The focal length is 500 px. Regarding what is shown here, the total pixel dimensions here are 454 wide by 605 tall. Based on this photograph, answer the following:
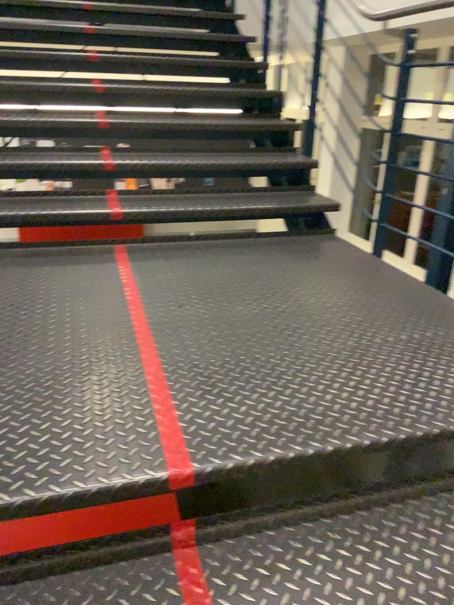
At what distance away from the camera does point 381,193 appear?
91.5 inches

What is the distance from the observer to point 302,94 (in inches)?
118

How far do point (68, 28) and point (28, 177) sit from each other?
139cm

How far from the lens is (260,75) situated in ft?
11.5

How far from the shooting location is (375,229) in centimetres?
240

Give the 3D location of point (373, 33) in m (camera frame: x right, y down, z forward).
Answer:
(0.69, -1.23, 2.35)

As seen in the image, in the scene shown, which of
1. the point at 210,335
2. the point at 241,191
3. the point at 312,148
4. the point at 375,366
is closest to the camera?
the point at 375,366

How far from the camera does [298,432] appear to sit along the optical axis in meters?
1.10

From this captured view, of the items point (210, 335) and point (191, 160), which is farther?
point (191, 160)

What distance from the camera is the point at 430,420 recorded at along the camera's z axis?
1.17m

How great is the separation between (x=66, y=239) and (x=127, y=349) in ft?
3.53

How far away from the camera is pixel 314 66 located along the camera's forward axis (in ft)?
9.52

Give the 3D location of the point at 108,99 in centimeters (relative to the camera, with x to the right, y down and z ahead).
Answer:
(-70, -118, 300)

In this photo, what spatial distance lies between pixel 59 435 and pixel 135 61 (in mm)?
2922

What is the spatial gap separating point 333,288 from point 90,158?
154 centimetres

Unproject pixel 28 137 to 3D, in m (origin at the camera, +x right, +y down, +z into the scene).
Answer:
(-1.05, -0.84, 2.67)

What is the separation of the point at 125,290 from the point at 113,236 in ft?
2.00

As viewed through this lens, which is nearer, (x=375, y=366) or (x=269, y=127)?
(x=375, y=366)

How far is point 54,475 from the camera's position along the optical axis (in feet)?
3.13

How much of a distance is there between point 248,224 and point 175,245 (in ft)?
1.39

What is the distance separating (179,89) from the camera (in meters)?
3.09

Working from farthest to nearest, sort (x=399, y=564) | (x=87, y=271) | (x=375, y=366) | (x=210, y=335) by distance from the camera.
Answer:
1. (x=87, y=271)
2. (x=210, y=335)
3. (x=375, y=366)
4. (x=399, y=564)

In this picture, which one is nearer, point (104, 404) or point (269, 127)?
point (104, 404)
